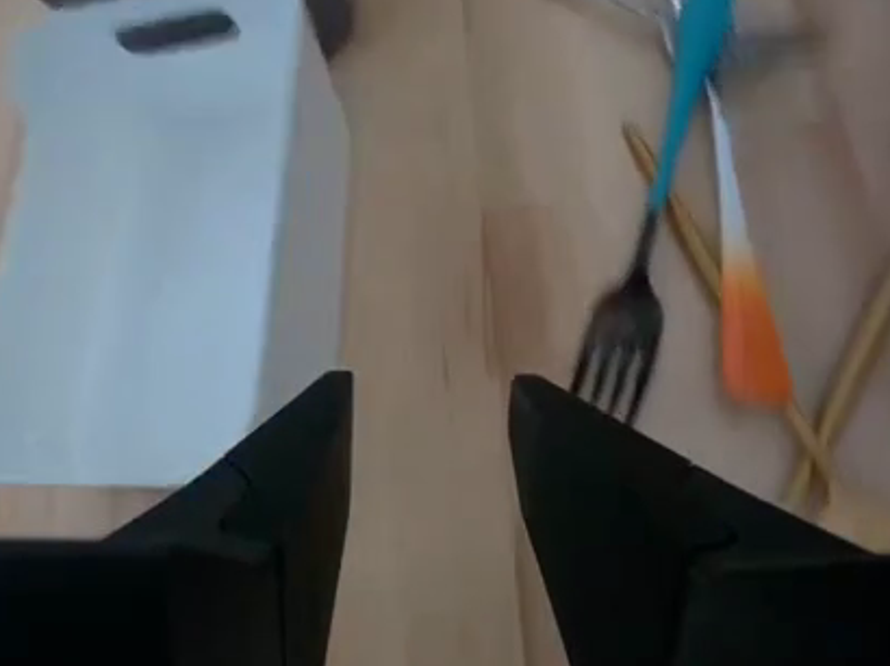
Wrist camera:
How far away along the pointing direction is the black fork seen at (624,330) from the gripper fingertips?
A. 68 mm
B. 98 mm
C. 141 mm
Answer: C
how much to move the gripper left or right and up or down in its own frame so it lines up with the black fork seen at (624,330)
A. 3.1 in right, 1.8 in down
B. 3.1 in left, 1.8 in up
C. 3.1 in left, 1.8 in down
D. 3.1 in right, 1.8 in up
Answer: A
